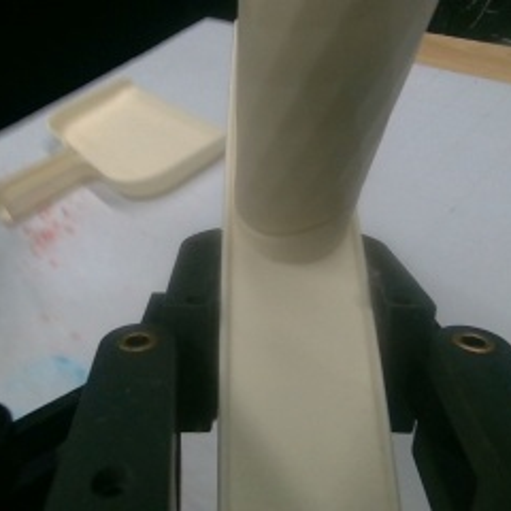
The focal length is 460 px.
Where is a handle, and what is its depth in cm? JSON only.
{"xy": [11, 201], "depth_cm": 34.0}
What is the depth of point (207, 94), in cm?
43.2
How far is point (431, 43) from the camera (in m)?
0.457
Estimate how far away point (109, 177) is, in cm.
33.2
